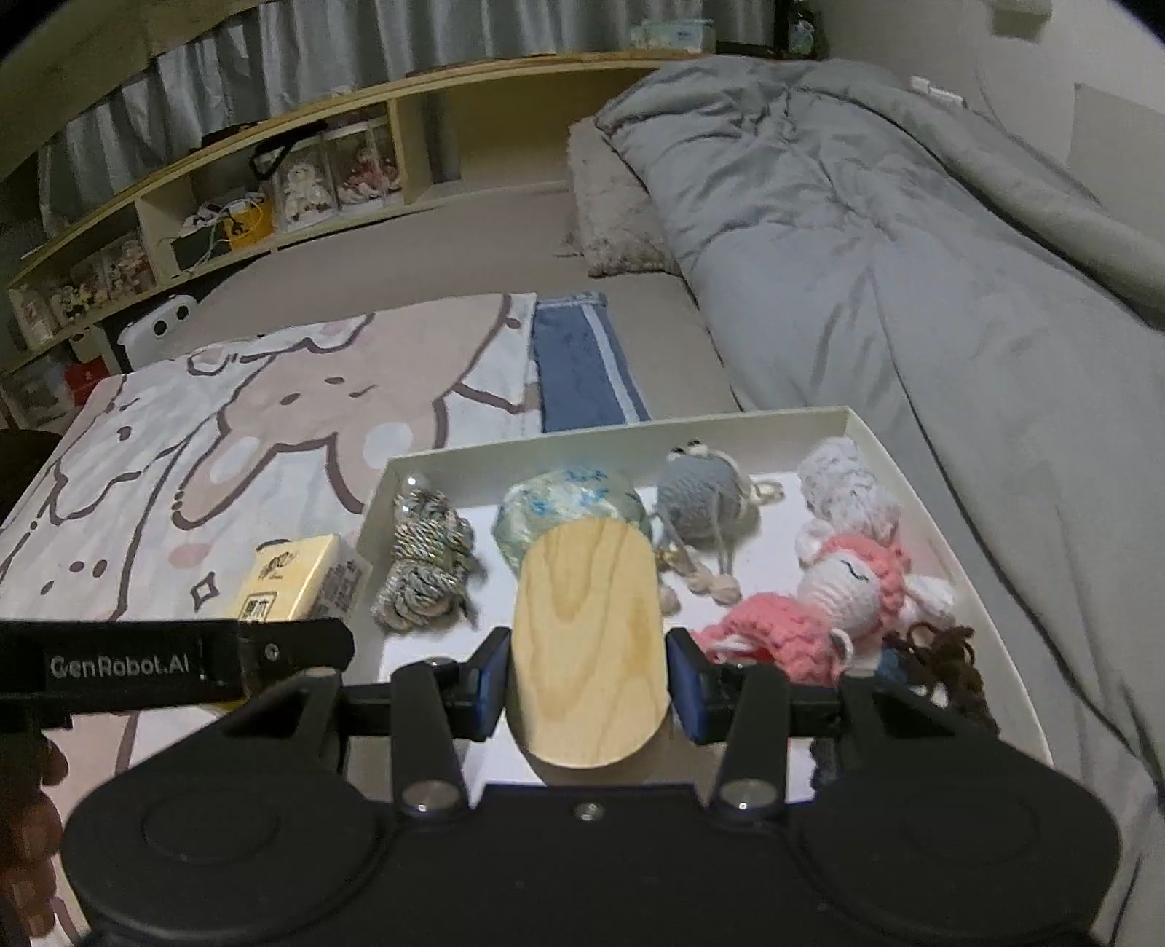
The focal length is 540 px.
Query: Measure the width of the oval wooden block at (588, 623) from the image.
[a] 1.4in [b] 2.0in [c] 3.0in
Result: a
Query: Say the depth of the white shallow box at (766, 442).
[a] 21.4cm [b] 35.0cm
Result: b
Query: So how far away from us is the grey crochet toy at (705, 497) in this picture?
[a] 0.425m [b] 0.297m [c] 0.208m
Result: b
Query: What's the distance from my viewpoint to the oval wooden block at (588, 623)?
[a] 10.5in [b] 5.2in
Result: b
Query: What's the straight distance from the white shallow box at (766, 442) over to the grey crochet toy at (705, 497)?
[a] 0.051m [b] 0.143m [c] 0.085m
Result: c
